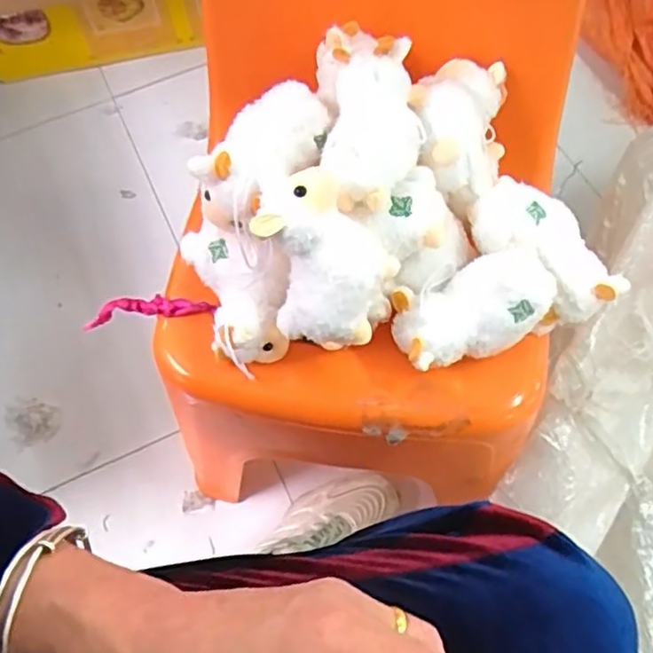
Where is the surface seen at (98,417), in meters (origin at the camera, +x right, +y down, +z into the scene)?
(-0.295, 0.118, 0.835)

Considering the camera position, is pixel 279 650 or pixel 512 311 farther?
pixel 512 311

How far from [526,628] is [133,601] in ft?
0.59

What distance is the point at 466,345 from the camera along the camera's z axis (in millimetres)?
482

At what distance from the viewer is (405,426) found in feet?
1.63

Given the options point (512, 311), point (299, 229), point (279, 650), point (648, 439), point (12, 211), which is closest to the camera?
point (279, 650)

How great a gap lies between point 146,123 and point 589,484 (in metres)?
0.86

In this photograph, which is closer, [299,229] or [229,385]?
[299,229]

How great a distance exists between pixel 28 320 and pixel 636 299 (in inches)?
30.64

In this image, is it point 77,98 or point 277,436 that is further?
point 77,98

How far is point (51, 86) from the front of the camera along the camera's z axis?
109.3 centimetres

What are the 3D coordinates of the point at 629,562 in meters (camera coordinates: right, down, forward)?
(0.285, 0.223, 0.607)

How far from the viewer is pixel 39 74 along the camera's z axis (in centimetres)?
109.9

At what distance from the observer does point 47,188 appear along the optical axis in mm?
1028

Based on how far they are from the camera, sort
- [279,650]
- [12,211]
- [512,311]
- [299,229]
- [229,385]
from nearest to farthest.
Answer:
1. [279,650]
2. [299,229]
3. [512,311]
4. [229,385]
5. [12,211]

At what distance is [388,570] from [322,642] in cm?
10.7

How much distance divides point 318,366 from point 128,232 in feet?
1.89

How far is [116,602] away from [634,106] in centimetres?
105.4

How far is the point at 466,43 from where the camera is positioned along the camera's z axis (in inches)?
29.04

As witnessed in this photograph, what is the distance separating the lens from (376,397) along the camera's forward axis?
496mm

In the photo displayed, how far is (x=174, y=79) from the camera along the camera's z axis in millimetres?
1103

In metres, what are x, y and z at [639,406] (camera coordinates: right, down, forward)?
(0.297, 0.076, 0.611)

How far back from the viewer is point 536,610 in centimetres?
31.1
